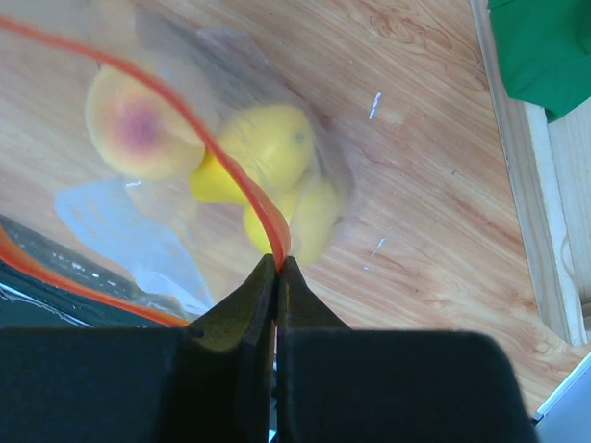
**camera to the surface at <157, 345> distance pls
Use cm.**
About 3.3 centimetres

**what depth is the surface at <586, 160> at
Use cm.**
About 37.6 centimetres

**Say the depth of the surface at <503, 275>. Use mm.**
About 417 millimetres

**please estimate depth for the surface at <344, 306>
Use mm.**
About 428 millimetres

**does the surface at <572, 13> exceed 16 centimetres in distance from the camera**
Yes

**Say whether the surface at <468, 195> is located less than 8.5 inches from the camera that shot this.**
No

